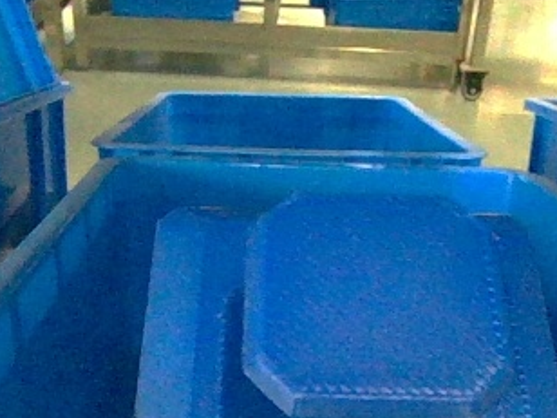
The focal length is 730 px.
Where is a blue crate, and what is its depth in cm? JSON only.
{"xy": [400, 136], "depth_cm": 88.6}
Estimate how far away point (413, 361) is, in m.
0.06
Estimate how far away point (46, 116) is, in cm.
86.9
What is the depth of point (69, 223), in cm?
38.2
